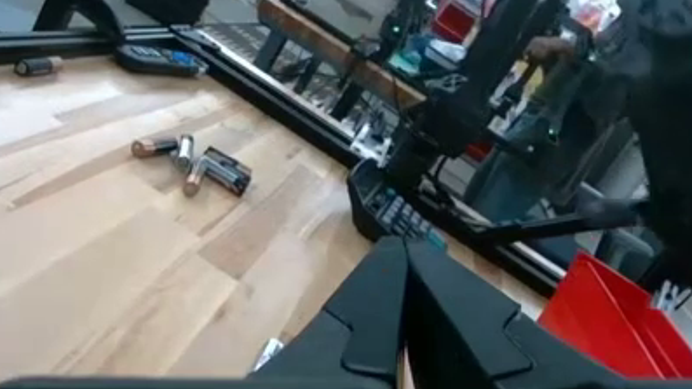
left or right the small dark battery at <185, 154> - left
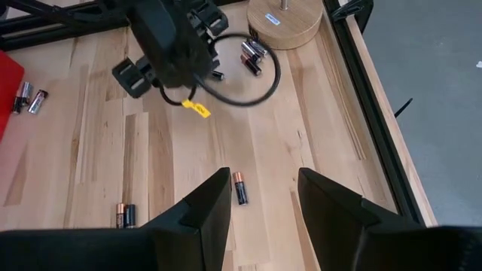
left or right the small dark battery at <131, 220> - left
